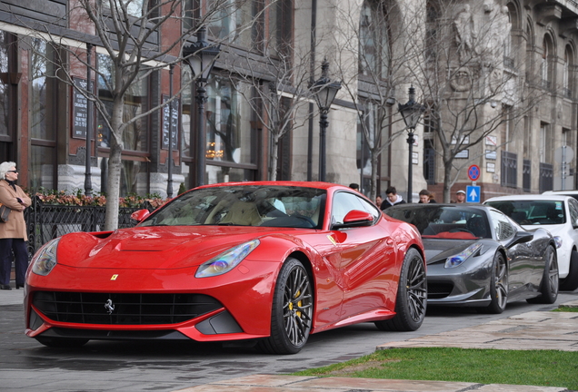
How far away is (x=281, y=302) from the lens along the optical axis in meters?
7.19

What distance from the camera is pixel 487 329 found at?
9008mm

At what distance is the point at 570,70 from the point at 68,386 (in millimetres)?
52246

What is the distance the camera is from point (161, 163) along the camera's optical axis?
2286 cm

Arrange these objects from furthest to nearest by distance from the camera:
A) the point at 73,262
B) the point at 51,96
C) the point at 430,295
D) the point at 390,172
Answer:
the point at 390,172
the point at 51,96
the point at 430,295
the point at 73,262

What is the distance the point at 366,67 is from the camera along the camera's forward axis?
2742cm

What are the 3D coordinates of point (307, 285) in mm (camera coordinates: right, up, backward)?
(140, -672, -7633)

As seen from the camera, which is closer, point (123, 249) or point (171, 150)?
point (123, 249)

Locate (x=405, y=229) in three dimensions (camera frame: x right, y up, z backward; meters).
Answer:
(1.11, -0.32, -9.69)

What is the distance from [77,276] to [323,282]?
1884 millimetres

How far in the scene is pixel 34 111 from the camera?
19.2m

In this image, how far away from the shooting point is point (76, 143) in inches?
782

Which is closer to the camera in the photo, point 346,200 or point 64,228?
point 346,200

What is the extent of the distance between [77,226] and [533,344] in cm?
1071

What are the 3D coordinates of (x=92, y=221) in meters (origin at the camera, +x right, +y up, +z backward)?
(-3.36, -0.44, -17.38)

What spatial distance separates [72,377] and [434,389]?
2229mm

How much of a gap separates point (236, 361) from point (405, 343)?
4.48ft

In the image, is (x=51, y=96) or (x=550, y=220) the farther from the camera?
(x=51, y=96)

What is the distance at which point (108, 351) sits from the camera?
7613 mm

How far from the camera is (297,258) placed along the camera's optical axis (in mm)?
7629

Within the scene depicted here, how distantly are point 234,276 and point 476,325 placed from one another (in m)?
3.80

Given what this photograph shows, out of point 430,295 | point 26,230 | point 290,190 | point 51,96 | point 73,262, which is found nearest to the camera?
point 73,262

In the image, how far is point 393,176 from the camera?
1374 inches
